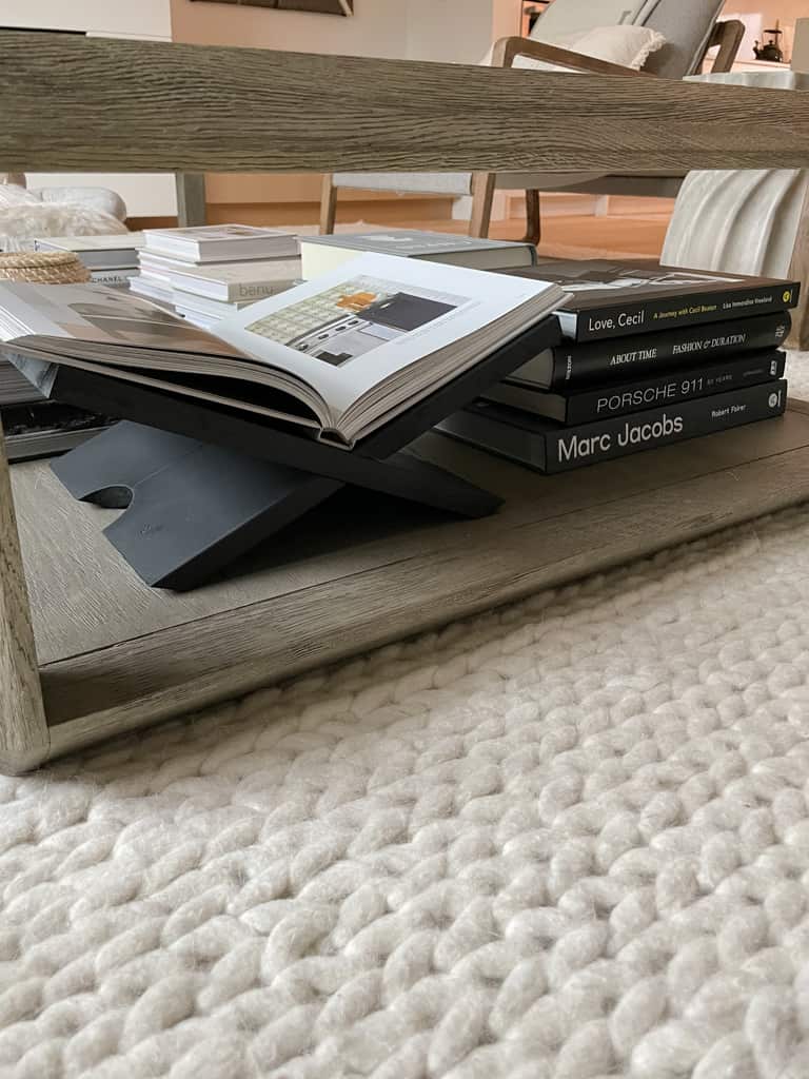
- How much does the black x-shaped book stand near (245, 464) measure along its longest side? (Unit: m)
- 0.399 meters
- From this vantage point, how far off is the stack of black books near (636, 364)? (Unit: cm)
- 135.9 centimeters
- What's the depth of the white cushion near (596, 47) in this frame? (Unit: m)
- 3.299 meters
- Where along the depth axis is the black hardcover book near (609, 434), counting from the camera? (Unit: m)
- 1.354 meters
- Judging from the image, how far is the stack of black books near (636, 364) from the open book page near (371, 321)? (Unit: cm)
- 26.3 centimeters
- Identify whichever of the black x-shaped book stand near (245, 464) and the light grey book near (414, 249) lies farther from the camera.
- the light grey book
